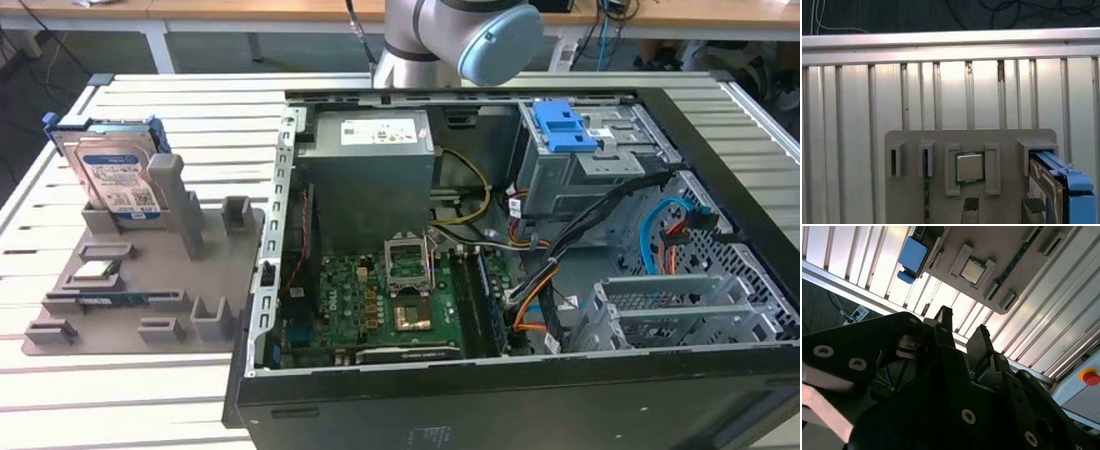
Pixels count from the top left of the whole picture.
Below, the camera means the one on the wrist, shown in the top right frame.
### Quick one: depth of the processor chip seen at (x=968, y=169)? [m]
0.352 m from the camera.

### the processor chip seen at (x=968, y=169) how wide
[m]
roughly 0.031 m

